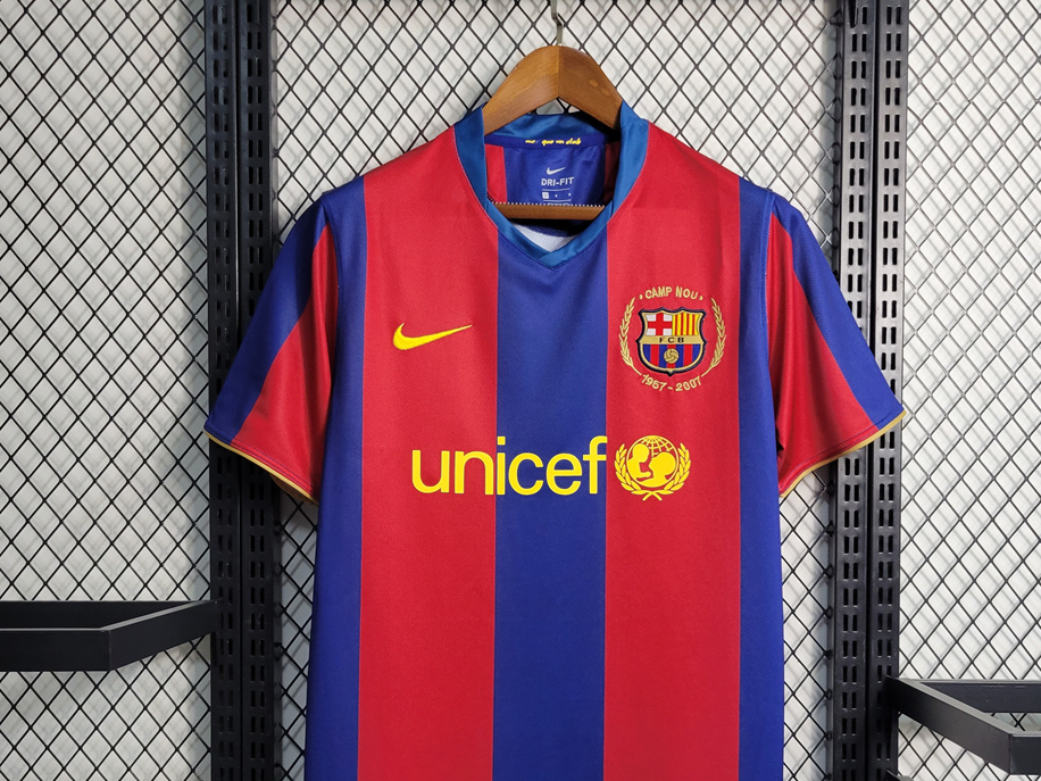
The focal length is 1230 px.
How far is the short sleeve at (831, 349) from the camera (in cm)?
111.0
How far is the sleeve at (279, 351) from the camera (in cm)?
111.0
